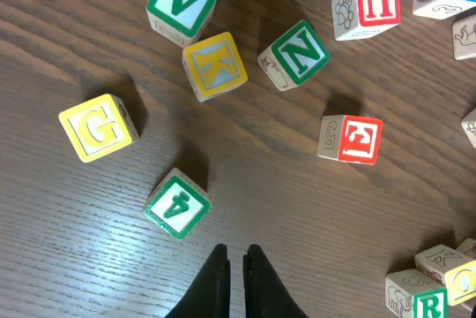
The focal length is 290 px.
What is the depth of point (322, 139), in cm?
20.9
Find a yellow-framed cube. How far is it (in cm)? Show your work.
Position in the image: (98, 126)
Edge pixels: (86, 102), (111, 152)
Apparent size = sqrt((111 - 86)^2 + (152 - 102)^2) = 56 px
True size: about 3.0 cm
Depth = focal length * true size / apparent size = 290 * 3.0 / 56 = 15.5 cm
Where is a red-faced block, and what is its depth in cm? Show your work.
Position in the image: (351, 132)
Edge pixels: (320, 134), (379, 143)
Apparent size = sqrt((379 - 320)^2 + (143 - 134)^2) = 60 px
True size: about 3.9 cm
Depth = focal length * true size / apparent size = 290 * 3.9 / 60 = 18.9 cm
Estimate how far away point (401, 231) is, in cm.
23.7
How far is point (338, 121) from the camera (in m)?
0.19
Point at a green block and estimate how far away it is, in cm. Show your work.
Position in the image: (300, 52)
Edge pixels: (286, 32), (315, 72)
Apparent size = sqrt((315 - 286)^2 + (72 - 32)^2) = 49 px
True size: about 3.0 cm
Depth = focal length * true size / apparent size = 290 * 3.0 / 49 = 17.8 cm
